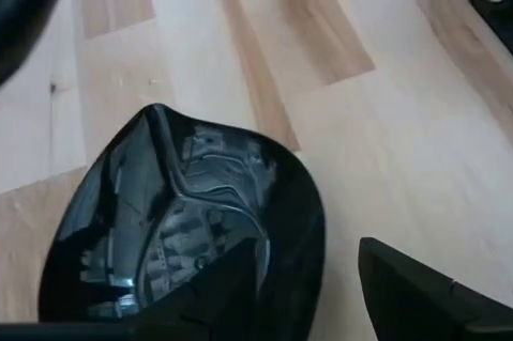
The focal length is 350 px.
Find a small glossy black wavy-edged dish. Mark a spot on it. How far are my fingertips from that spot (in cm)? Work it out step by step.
Where the fingertips would meet: at (310, 256), depth: about 11.0 cm
Small glossy black wavy-edged dish: at (189, 236), depth: about 11.3 cm
Forward = object depth - fingertip depth = 11.3 - 11.0 = 0.3 cm
Right of the fingertips: about -3.9 cm
Down from the fingertips: about -0.6 cm
Total distance = sqrt(forward^2 + right^2 + down^2) = sqrt(0.3^2 + (-3.9)^2 + (-0.6)^2) = 4.0 cm
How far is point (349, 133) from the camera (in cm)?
13.8
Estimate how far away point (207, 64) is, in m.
0.159
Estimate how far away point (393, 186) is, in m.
0.128
